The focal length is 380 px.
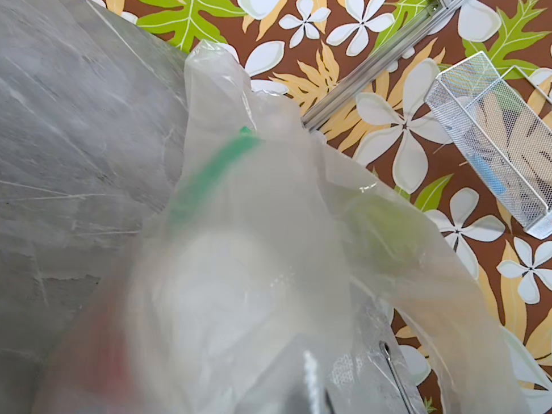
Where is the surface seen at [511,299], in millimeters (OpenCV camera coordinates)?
(392, 142, 610)

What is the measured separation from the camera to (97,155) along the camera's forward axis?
1.307 ft

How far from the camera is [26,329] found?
279 millimetres

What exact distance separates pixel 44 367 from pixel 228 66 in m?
0.410

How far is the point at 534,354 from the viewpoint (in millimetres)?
580

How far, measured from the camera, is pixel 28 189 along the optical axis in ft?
1.081

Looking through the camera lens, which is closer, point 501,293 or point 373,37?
point 501,293

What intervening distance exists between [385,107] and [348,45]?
0.147 meters

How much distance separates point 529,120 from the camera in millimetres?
624

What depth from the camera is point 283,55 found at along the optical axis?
74.7 cm

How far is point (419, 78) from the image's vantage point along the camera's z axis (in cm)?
77.7

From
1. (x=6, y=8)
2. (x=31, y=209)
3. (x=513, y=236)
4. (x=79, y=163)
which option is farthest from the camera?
(x=513, y=236)

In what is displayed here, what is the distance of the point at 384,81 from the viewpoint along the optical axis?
831 millimetres

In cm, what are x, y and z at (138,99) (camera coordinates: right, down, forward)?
(-16.8, -12.6, 48.8)

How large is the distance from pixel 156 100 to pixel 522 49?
2.067ft

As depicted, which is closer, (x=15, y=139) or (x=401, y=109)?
(x=15, y=139)

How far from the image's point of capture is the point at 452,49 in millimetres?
737

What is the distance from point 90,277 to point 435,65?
723mm

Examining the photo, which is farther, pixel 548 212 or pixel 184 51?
pixel 184 51

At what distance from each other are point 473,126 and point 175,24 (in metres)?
0.518

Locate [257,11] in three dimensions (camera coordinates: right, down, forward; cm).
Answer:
(-2.9, -31.2, 64.6)

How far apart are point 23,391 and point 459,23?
0.847m

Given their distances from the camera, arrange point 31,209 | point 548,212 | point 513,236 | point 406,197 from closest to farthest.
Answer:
point 31,209, point 548,212, point 513,236, point 406,197
